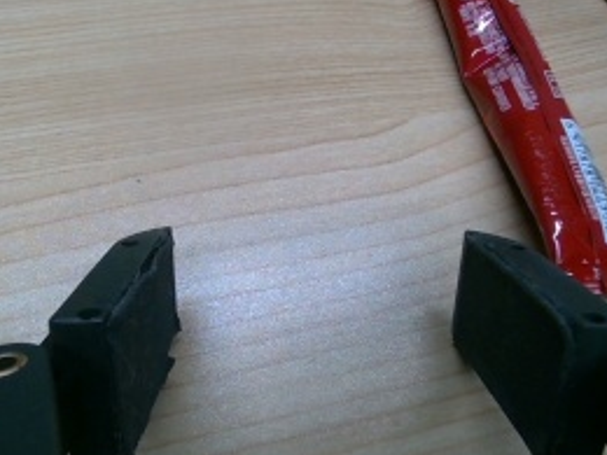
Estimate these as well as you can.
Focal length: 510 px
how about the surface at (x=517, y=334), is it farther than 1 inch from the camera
yep
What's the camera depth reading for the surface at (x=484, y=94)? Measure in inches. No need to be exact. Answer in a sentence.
The range from the camera to the surface at (x=484, y=94) is 5 inches.
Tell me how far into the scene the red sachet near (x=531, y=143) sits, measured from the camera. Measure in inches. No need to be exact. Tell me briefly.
The red sachet near (x=531, y=143) sits 5 inches from the camera.
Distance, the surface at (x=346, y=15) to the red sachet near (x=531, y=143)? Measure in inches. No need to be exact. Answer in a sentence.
Measured in 3D, the distance from the surface at (x=346, y=15) to the red sachet near (x=531, y=143) is 3 inches.
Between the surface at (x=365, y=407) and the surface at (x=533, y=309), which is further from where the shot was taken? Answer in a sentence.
Of the surface at (x=533, y=309) and the surface at (x=365, y=407), the one sitting further away is the surface at (x=365, y=407).
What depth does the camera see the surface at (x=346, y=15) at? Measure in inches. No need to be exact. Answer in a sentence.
The surface at (x=346, y=15) lies at roughly 6 inches from the camera.
